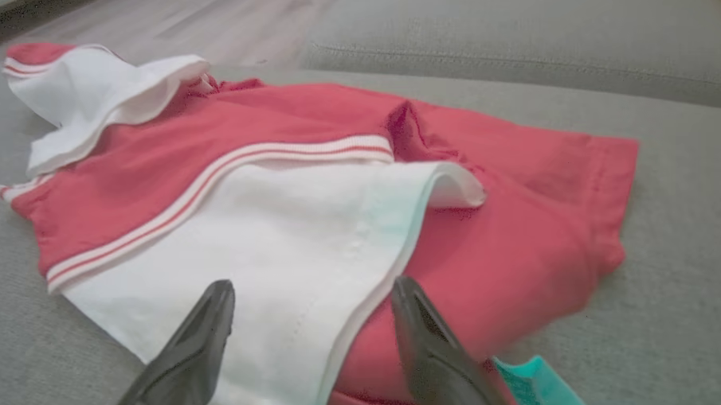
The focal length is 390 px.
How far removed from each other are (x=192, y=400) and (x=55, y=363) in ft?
0.324

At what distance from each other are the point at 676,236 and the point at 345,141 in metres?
0.146

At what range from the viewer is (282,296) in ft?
0.367

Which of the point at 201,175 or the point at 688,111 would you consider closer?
the point at 201,175

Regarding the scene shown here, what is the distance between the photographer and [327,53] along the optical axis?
0.509 m

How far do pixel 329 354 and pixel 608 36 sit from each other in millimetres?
498

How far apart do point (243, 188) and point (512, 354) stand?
0.113 meters

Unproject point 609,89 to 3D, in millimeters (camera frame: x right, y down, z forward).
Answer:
(251, -112, 447)

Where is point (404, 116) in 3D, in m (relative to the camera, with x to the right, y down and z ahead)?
(0.019, -0.039, 0.193)

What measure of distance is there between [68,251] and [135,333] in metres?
0.059

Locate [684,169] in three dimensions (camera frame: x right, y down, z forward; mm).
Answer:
(166, -16, 224)

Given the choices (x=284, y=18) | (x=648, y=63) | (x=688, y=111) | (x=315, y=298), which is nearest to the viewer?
(x=315, y=298)

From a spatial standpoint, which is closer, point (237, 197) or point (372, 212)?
point (372, 212)

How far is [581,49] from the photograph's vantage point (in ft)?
1.500

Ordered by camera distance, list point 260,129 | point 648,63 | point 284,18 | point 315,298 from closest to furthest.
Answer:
point 315,298 → point 260,129 → point 648,63 → point 284,18

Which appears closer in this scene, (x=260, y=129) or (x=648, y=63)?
(x=260, y=129)

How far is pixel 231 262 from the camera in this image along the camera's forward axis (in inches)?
5.16

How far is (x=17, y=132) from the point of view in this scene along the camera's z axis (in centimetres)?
25.4

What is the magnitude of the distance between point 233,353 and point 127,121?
16.6cm

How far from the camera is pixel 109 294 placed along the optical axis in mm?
134

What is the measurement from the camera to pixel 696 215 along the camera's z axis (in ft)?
0.632

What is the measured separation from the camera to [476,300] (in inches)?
4.46

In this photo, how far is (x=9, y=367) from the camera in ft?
0.402
